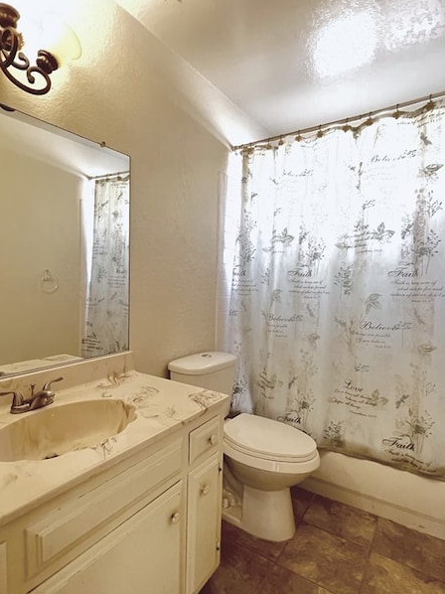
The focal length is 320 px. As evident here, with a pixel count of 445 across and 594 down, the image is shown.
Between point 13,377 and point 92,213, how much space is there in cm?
70

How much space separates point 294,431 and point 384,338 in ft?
2.18

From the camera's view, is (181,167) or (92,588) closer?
(92,588)

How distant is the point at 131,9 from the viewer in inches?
51.2

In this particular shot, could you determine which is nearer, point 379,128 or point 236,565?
point 236,565

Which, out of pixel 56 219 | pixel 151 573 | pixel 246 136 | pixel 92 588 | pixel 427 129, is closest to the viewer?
pixel 92 588

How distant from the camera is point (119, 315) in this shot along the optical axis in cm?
138

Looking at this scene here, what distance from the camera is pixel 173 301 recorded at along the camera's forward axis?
166 centimetres

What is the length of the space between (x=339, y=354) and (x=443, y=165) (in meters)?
1.02

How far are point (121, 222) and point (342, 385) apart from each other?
4.64 feet

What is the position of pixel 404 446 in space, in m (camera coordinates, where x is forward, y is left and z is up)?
(1.66, -0.90, -0.75)

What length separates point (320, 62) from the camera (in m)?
1.64

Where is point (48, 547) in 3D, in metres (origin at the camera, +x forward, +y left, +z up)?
(0.60, 0.35, -0.51)

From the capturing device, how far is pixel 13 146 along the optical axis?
999mm

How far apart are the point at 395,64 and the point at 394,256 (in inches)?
36.8

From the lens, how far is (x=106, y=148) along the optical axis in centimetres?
128

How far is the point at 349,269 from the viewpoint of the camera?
5.79 feet

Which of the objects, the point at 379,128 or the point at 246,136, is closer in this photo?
the point at 379,128

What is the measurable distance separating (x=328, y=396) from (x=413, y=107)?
1665 mm

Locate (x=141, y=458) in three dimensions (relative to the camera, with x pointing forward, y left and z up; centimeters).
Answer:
(82, 22, -43)

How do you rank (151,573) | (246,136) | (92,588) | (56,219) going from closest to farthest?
1. (92,588)
2. (151,573)
3. (56,219)
4. (246,136)

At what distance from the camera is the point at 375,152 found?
1.71 metres

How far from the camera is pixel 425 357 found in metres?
1.60
